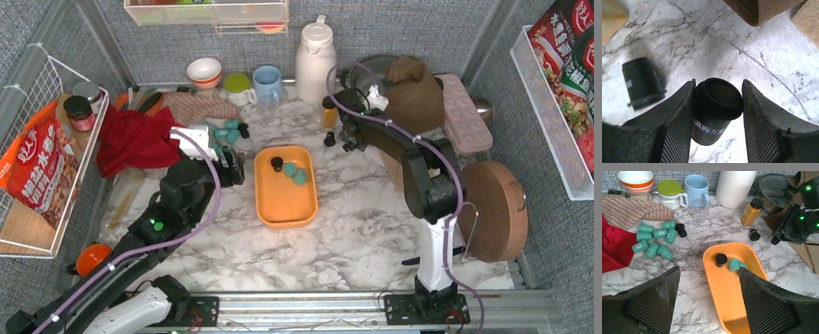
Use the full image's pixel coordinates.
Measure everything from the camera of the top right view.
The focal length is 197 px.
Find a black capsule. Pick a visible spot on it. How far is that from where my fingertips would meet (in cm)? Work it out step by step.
Where the fingertips would meet: at (714, 86), depth ≈ 14.9 cm
Black capsule: at (717, 101), depth ≈ 12.8 cm
Ahead = object depth − fingertip depth = 12.8 − 14.9 = -2.1 cm
Right of the fingertips ≈ 0.3 cm
Down from the fingertips ≈ 0.7 cm
Straight-line distance = √(ahead² + right² + down²) = √((-2.1)² + 0.3² + 0.7²) = 2.2 cm
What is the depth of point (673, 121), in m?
0.078
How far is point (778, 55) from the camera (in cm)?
17.7
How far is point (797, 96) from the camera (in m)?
0.183
